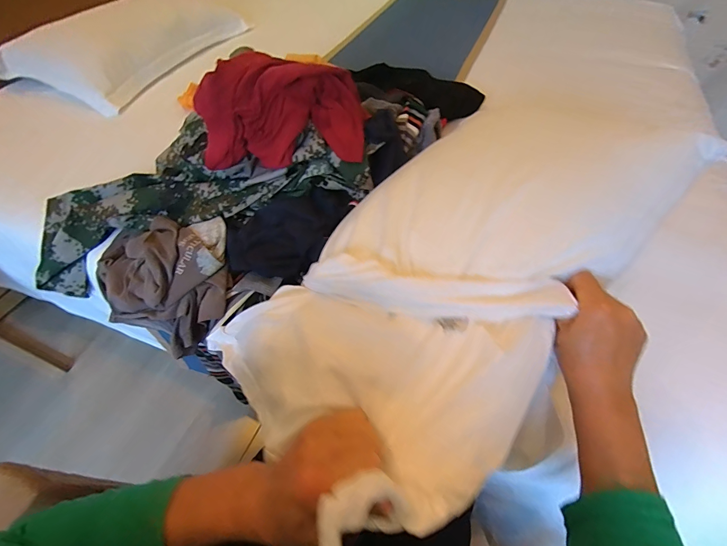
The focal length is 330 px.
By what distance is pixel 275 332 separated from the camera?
1.253 ft

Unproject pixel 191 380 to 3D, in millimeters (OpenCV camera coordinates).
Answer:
(-543, 339, 1056)

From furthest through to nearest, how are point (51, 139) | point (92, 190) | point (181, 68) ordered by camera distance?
point (181, 68), point (51, 139), point (92, 190)

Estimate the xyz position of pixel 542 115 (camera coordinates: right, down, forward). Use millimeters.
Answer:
(335, -295, 626)

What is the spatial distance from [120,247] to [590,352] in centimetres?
74.7

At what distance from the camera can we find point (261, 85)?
0.53 m

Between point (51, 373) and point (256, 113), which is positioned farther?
point (51, 373)

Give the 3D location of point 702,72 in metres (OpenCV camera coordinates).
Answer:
(1.389, -0.820, 1.371)

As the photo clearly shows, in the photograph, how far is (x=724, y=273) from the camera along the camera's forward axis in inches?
19.86

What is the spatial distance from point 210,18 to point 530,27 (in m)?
1.17

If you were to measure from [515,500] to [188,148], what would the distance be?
2.702 ft

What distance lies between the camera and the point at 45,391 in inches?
42.79

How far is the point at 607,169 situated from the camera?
0.45 meters

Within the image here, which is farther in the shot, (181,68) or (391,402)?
(181,68)

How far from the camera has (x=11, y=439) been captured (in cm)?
97.9

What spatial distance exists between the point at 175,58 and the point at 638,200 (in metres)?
1.38

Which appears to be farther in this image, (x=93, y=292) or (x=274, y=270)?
(x=93, y=292)

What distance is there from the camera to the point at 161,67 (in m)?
1.11

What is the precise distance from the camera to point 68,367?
1154 mm

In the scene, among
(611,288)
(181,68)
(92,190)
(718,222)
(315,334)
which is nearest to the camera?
(315,334)

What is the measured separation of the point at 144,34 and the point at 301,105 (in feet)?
3.29

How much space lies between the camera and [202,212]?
1.999 feet

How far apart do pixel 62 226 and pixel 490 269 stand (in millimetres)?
783
